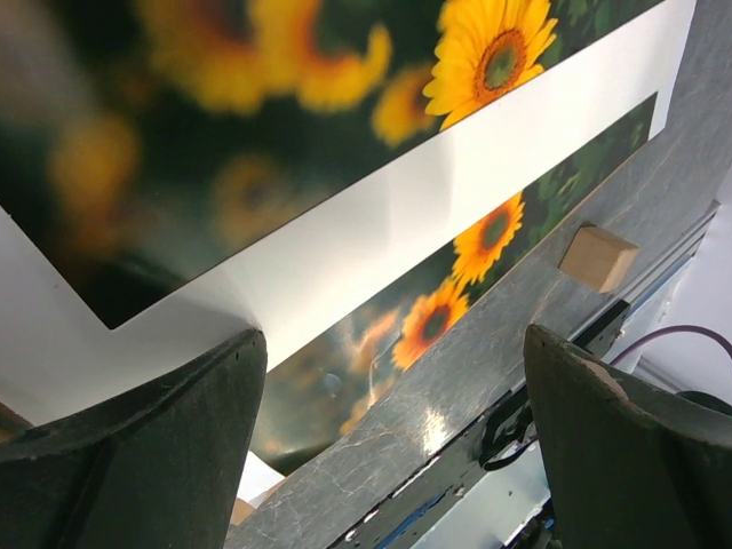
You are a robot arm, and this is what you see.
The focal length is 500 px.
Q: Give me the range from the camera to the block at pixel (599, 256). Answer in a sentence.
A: That's 289 mm.
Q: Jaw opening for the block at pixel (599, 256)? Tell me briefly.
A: Just about 37 mm.
